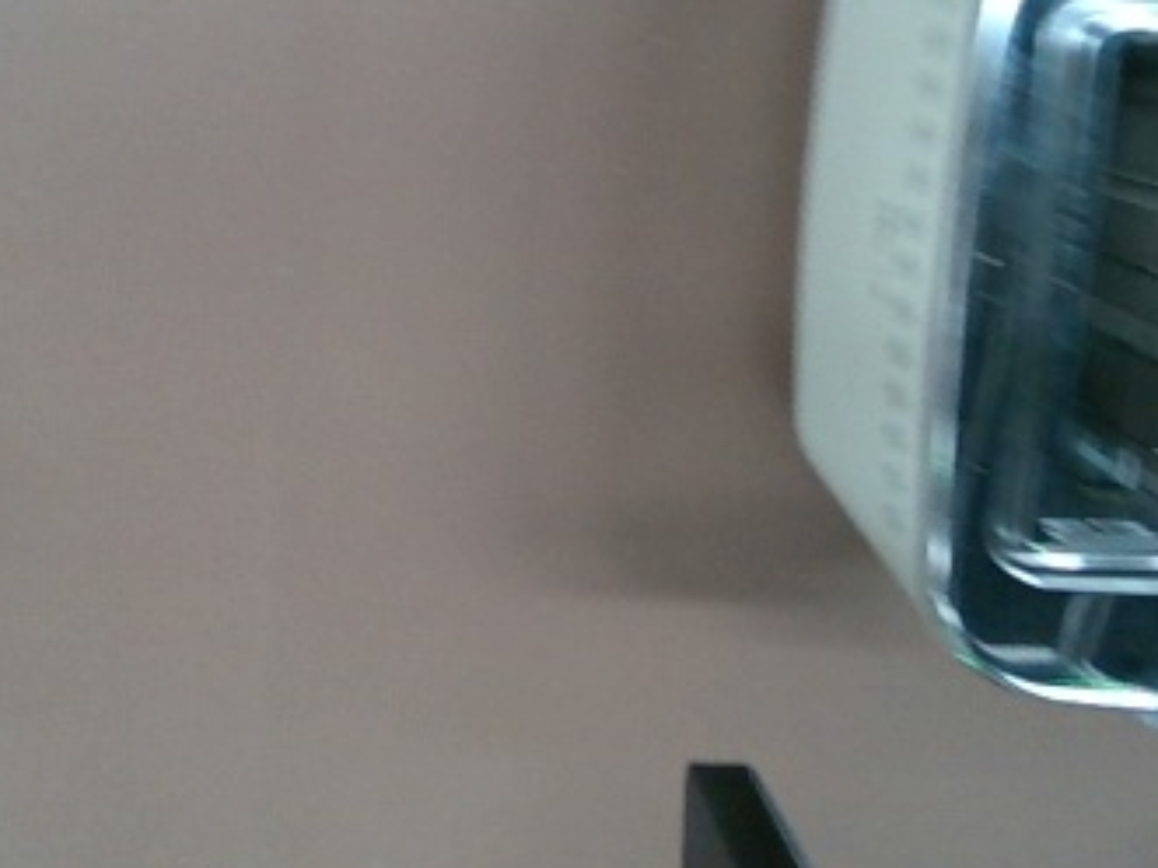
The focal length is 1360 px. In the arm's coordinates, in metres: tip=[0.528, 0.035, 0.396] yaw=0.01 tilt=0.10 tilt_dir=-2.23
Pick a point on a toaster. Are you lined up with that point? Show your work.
Toaster: pixel (1152, 260)
Going straight down, the gripper lands at: (410, 254)
Gap right in the picture ~ 0.226 m
Gap up in the picture ~ 0.021 m
Picture right, in the arm's axes = (cos(yaw), sin(yaw)) = (cos(0.01), sin(0.01)) = (1.000, 0.010)
Picture up, in the arm's axes = (-sin(yaw), cos(yaw)) = (-0.010, 1.000)
Move = gap right * picture right + gap up * picture up = 0.226 * (1.000, 0.010) + 0.021 * (-0.010, 1.000) = (0.226, 0.023) m
New position = tip + move = (0.528, 0.035) + (0.226, 0.023) = (0.754, 0.058) m
Distance to move = sqrt(0.226**2 + 0.023**2) = 0.227 m
Lined up (within 0.02 m)? 0.227 >= 0.02, so no
